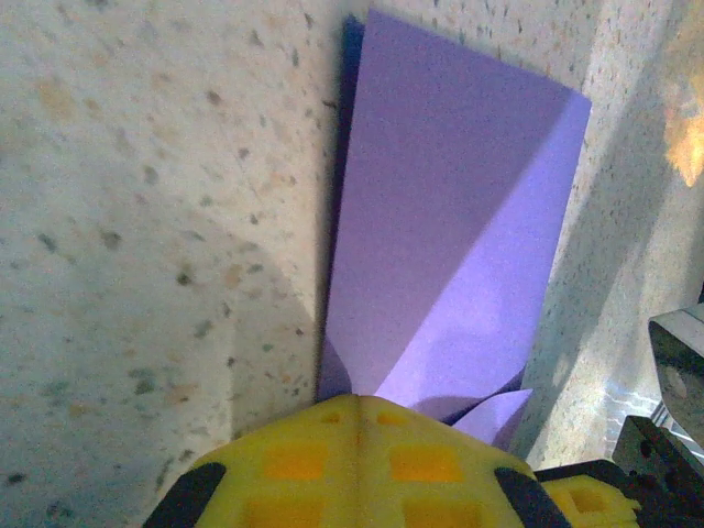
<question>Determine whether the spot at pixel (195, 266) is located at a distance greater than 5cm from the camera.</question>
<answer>yes</answer>
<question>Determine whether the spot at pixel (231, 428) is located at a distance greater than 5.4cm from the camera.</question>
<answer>yes</answer>
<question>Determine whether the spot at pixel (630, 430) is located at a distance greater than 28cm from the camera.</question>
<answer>no</answer>
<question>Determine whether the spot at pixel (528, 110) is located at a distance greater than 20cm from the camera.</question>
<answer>no</answer>
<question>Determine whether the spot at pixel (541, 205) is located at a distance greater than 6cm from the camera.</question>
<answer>yes</answer>
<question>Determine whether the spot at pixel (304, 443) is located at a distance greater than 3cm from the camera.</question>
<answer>yes</answer>
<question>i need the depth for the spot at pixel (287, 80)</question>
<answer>6.7cm</answer>
